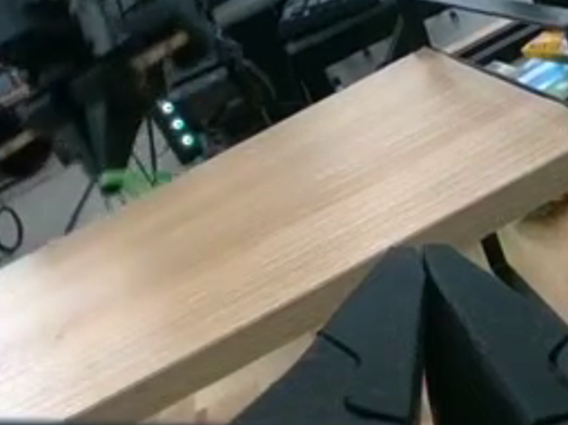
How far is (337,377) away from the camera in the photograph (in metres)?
0.067

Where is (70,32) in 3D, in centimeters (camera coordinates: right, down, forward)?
(-14.6, -12.4, 50.1)

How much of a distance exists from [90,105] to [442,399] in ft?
1.478

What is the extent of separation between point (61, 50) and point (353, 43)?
0.625 m

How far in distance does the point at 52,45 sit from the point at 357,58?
659 mm

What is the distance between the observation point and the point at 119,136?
0.508 meters

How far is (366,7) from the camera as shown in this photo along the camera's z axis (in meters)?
1.041

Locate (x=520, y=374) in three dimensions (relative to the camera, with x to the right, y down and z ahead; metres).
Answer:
(0.022, 0.015, 0.066)

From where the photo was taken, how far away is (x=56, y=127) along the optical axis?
0.516 meters

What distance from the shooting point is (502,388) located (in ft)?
0.220

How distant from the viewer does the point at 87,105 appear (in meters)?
0.504

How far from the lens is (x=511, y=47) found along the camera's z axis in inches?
28.41

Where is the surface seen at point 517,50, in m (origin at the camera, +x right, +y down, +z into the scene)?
(0.242, -0.168, 0.715)

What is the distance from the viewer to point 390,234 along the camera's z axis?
21.6 centimetres

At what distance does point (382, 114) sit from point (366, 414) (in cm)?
26.0

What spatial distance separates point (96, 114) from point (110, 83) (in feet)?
0.076

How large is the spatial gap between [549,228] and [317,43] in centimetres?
69.4

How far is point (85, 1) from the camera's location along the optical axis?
1.651ft
